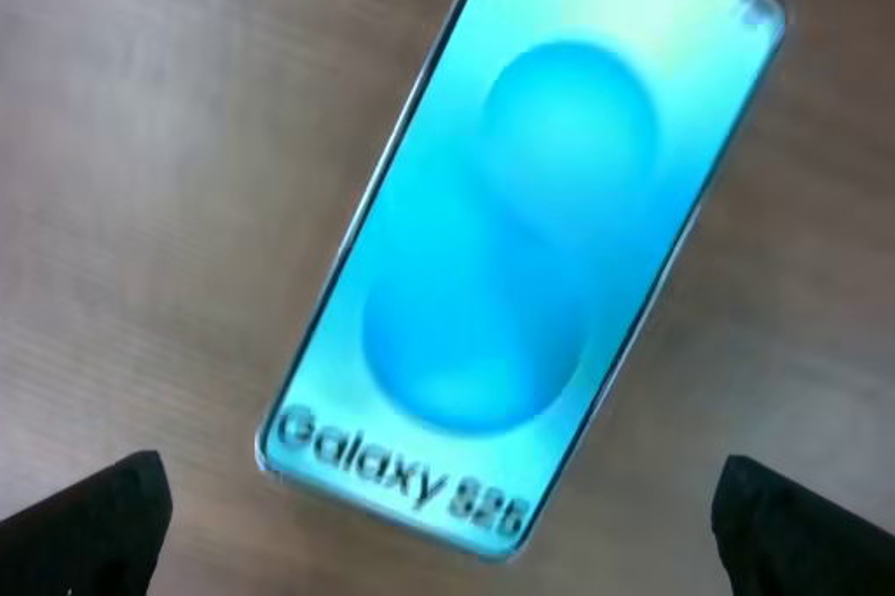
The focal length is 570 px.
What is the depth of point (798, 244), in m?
0.14
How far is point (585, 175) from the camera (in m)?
0.13
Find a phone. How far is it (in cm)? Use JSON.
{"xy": [595, 67], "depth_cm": 12.5}
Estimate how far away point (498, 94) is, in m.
0.12
